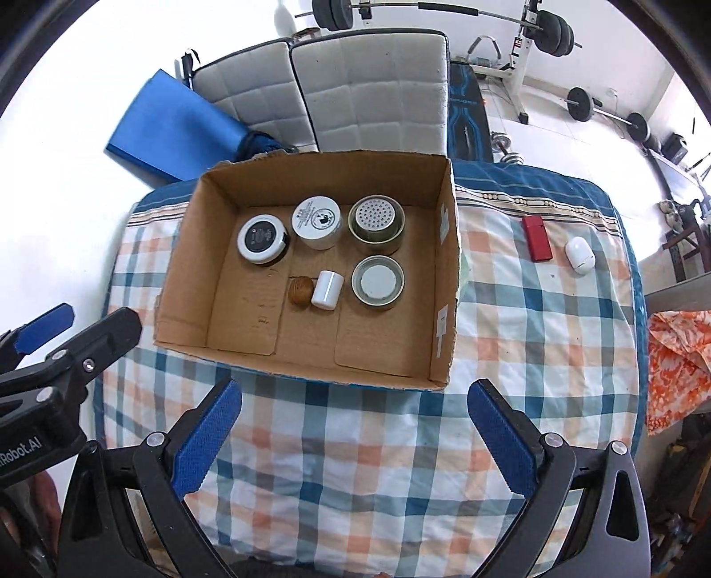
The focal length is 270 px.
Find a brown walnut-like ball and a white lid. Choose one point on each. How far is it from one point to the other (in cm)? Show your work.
Brown walnut-like ball: pixel (299, 290), depth ≈ 34.6 cm
White lid: pixel (378, 281), depth ≈ 32.3 cm
Difference in the image plane ≈ 9.9 cm
Depth difference = 34.6 - 32.3 = 2.3 cm
Distance = sqrt(difference in the image plane^2 + depth difference^2) = sqrt(9.9^2 + 2.3^2) = 10.2 cm
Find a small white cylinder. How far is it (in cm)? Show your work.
Pixel: (328, 289)
Opposite edges: (321, 308), (333, 271)
Size in pixels = sqrt((333 - 321)^2 + (308 - 271)^2) = 39 px
Actual size ≈ 4.8 cm
Depth = focal length * actual size / size in pixels = 270 * 4.8 / 39 = 33.2 cm
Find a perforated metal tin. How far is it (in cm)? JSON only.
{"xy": [377, 219], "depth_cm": 30.6}
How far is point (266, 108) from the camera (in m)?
0.690
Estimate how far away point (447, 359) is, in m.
0.226
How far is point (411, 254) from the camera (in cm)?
35.0
